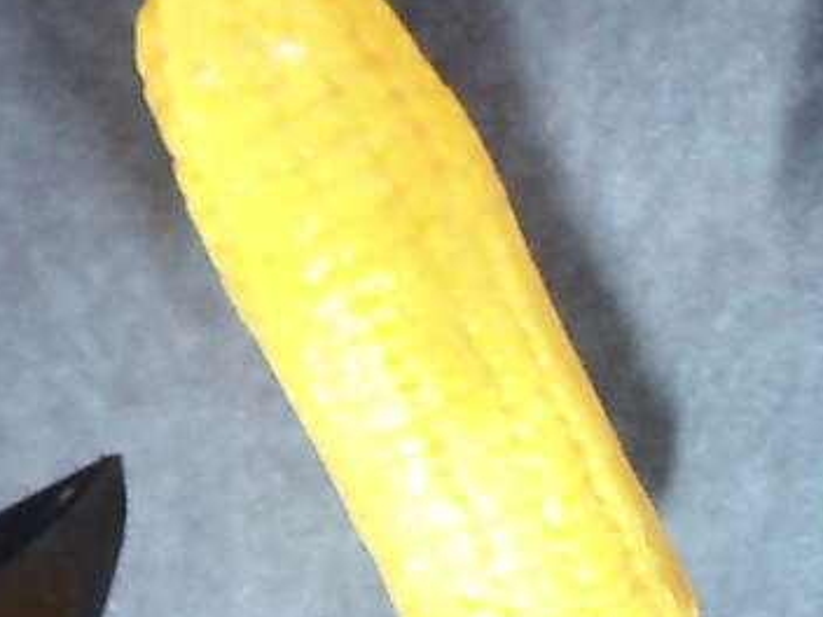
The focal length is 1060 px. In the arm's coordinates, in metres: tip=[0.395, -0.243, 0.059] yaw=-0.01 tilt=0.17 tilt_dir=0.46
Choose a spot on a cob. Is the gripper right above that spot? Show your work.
Cob: at (407, 412)
Going straight down, the gripper lands at: (479, 472)
Error right in the image ≈ -0.009 m
Error up in the image ≈ 0.008 m
Image right, in the arm's axes = (cos(yaw), sin(yaw)) = (cos(-0.01), sin(-0.01)) = (1.000, -0.010)
Image up, in the arm's axes = (-sin(yaw), cos(yaw)) = (0.010, 1.000)
Move = error right * image right + error up * image up = -0.009 * (1.000, -0.010) + 0.008 * (0.010, 1.000) = (-0.009, 0.008) m
Target = tip + move = (0.395, -0.243) + (-0.009, 0.008) = (0.386, -0.235) m
Length of the move = sqrt((-0.009)^2 + 0.008^2) = 0.012 m
Lined up (within 0.02 m)? 0.012 < 0.02, so yes
